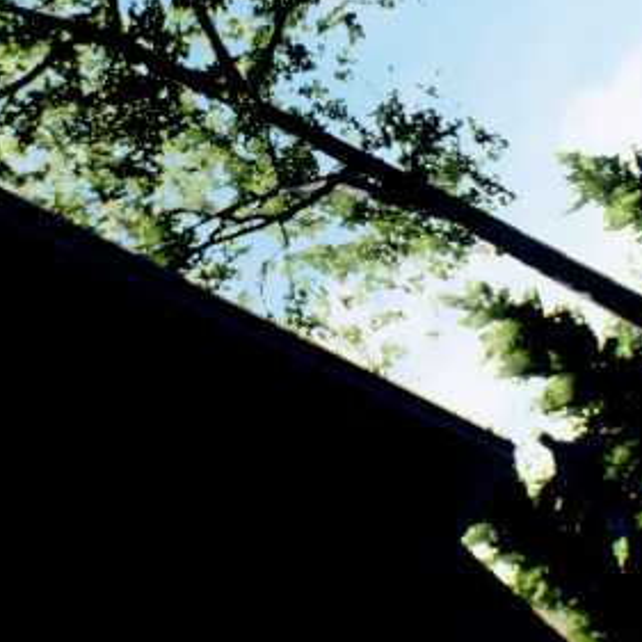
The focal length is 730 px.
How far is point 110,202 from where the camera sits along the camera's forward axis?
18444 mm

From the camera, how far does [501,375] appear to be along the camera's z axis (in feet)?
85.6

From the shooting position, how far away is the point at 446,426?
5.88 metres

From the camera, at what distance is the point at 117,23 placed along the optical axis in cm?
1360

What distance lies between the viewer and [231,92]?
14181 mm

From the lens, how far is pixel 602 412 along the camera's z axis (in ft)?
77.1

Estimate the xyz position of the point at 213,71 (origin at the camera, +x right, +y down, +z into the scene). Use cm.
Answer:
(-243, -557, 1532)

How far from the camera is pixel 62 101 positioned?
1505 centimetres

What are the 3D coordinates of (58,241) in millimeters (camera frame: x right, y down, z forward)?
(-1309, -414, 3519)

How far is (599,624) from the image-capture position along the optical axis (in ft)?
79.9

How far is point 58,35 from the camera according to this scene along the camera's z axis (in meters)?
11.8

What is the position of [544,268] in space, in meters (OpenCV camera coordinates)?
(3.86, -1.06, 13.18)
